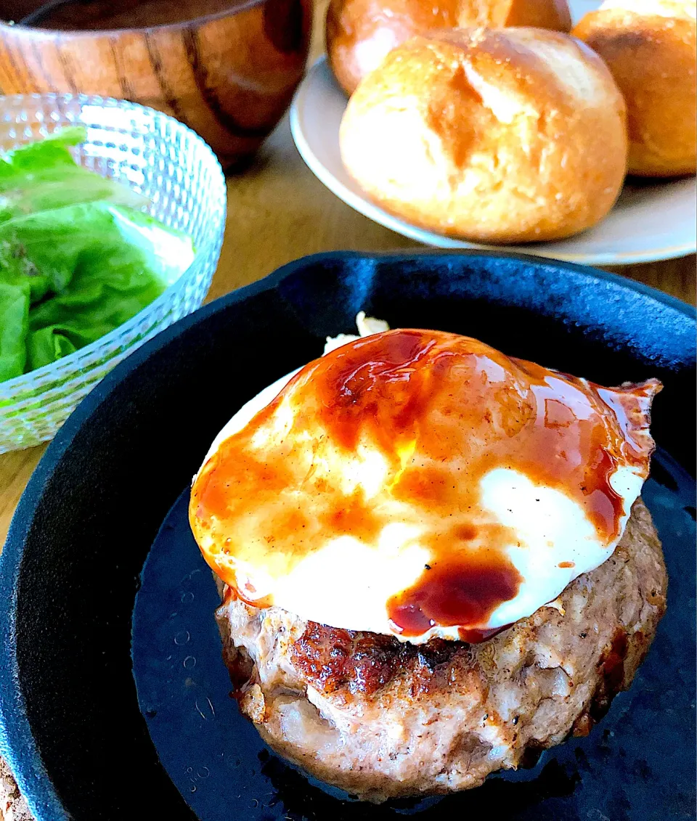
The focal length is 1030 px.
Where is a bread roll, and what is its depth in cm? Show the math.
Location: (489, 133)
Edge pixels: (341, 126), (625, 141)
Size in the image = √((625 − 341)² + (141 − 126)²) = 284 px
Actual size ≈ 8.9 cm
Depth = focal length × actual size ÷ size in the image = 1030 × 8.9 ÷ 284 = 32.3 cm
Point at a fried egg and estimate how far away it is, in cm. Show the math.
Location: (420, 485)
Edge pixels: (189, 512), (649, 456)
Size in the image = √((649 − 189)² + (512 − 456)²) = 463 px
Actual size ≈ 10.0 cm
Depth = focal length × actual size ÷ size in the image = 1030 × 10.0 ÷ 463 = 22.2 cm
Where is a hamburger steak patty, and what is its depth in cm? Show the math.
Location: (446, 683)
Edge pixels: (255, 722), (653, 634)
Size in the image = √((653 − 255)² + (722 − 634)²) = 408 px
Actual size ≈ 8.9 cm
Depth = focal length × actual size ÷ size in the image = 1030 × 8.9 ÷ 408 = 22.5 cm
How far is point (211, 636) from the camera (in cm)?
25.5
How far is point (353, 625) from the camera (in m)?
0.213
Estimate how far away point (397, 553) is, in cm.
21.2
